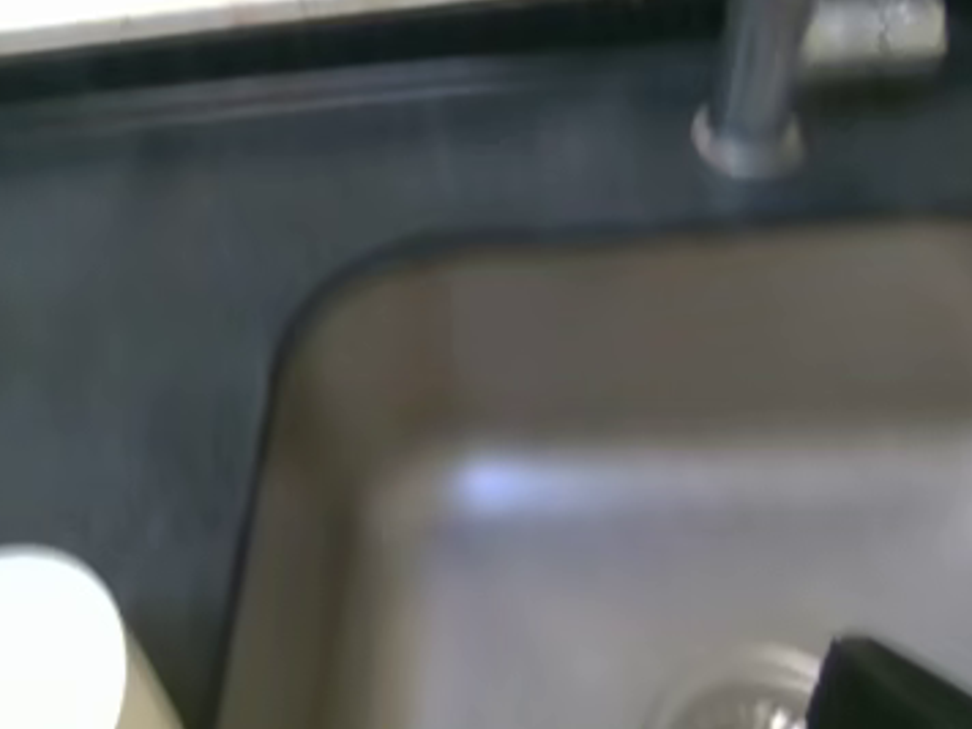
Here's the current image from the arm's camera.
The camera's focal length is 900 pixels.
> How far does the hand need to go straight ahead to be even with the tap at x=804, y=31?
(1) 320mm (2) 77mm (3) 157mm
(1)
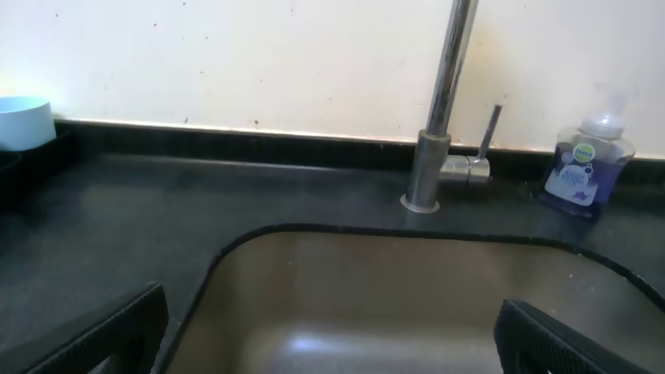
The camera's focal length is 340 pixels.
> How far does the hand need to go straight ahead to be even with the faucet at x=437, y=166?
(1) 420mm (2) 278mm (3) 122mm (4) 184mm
(2)
